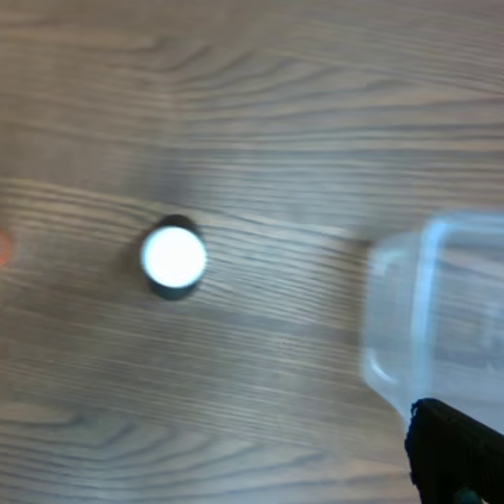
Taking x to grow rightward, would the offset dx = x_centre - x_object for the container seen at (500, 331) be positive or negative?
Negative
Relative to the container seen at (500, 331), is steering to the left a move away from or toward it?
Away from
